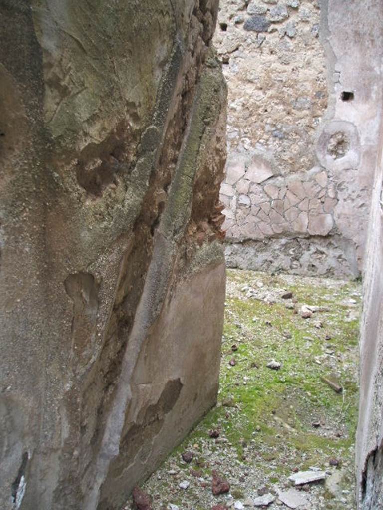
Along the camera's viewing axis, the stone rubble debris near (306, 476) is 3.11 m out.
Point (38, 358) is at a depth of 2.36 m.
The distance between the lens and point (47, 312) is 2.35 m.
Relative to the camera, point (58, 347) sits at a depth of 2.39 m.
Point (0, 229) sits 2.21 m from the camera.
